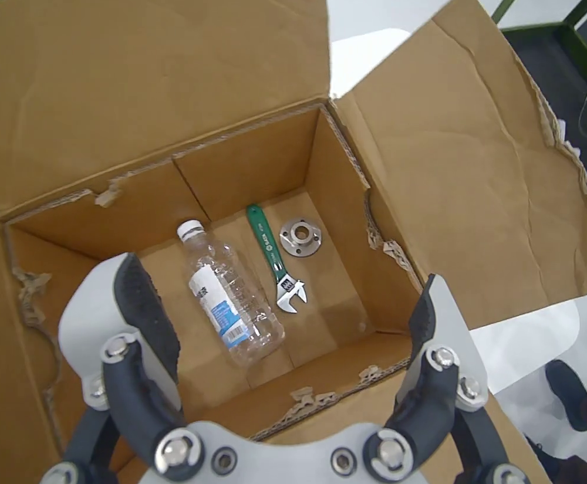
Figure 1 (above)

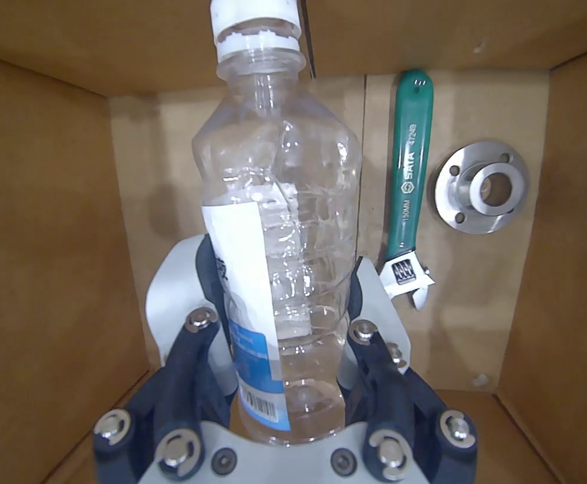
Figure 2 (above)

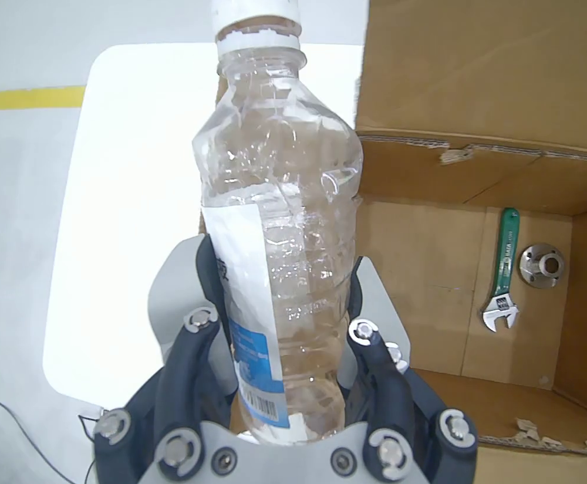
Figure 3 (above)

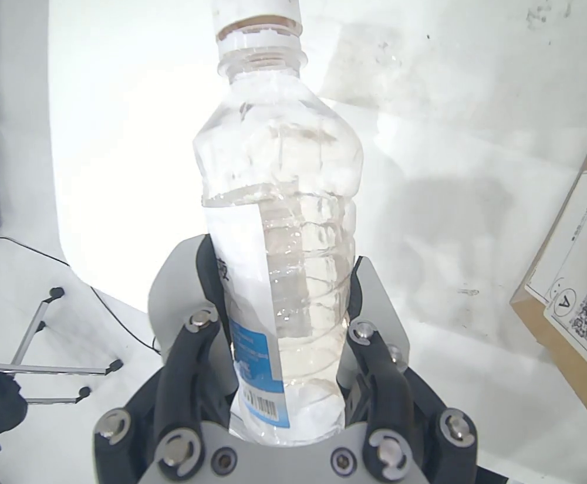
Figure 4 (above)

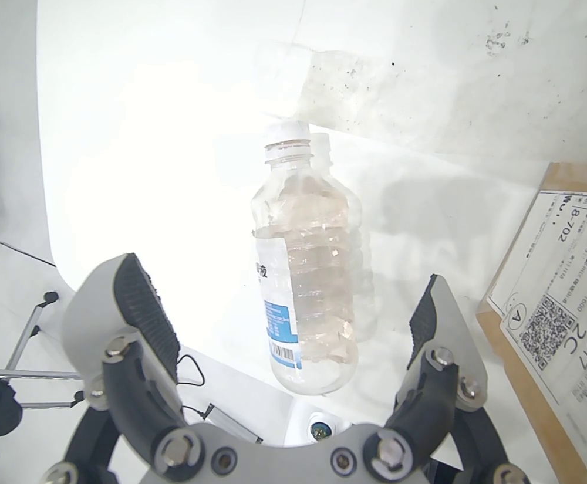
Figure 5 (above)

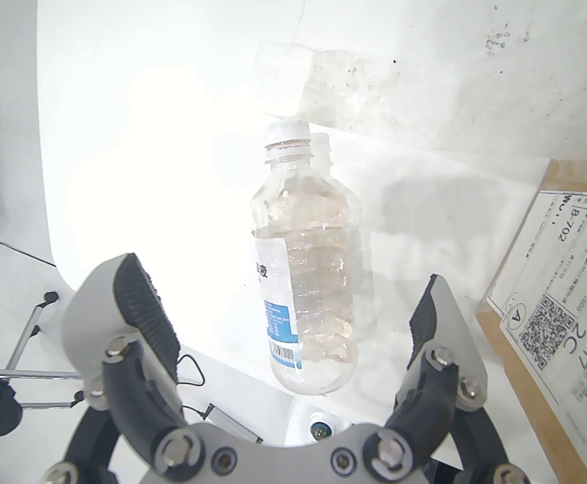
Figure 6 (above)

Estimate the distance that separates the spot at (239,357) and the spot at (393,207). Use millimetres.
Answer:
Approximately 210 mm
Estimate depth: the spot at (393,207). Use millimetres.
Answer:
Approximately 201 mm
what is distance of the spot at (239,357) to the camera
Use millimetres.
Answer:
Approximately 285 mm
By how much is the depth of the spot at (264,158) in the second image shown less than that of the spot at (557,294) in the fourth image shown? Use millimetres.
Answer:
48 mm
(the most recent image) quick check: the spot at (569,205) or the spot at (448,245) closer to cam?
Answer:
The spot at (569,205)
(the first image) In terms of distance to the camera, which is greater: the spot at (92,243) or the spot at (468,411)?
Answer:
The spot at (92,243)
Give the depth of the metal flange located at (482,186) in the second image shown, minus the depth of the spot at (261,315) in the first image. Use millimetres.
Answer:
-138 mm
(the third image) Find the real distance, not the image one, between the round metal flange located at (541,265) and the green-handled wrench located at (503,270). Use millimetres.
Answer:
Approximately 45 mm
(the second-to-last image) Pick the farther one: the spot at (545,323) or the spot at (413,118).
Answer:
The spot at (413,118)
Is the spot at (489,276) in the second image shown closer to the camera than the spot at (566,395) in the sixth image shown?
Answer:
No
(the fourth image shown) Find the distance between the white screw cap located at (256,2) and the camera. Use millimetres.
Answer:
Approximately 91 mm
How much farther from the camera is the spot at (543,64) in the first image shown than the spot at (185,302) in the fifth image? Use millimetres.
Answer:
501 mm
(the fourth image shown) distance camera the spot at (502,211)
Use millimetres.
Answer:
Approximately 178 mm
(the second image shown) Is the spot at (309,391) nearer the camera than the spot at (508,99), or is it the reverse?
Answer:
The spot at (309,391)
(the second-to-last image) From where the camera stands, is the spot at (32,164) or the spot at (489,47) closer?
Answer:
The spot at (489,47)
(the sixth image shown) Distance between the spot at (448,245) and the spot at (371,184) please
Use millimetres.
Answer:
Approximately 68 mm
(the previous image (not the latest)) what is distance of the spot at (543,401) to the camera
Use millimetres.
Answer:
Approximately 103 mm
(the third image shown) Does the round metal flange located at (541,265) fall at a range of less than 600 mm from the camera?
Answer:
Yes
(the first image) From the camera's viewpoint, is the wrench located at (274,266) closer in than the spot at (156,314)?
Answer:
No
